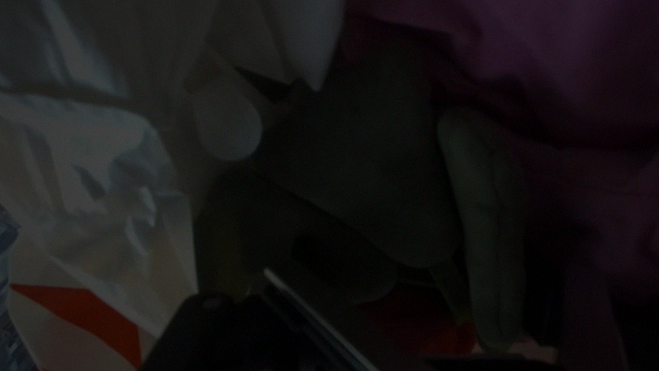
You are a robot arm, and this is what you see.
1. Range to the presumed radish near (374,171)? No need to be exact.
0.12 metres.
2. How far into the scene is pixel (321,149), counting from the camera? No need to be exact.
0.12 metres.
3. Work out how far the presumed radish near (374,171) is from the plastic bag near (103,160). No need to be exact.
0.07 metres.
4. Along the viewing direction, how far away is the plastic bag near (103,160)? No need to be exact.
0.12 metres.
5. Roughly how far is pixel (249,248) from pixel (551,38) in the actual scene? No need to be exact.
0.10 metres.
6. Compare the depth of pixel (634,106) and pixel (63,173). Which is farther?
Pixel (63,173).
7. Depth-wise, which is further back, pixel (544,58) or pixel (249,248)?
Pixel (249,248).
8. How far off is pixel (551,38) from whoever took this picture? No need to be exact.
0.10 metres.
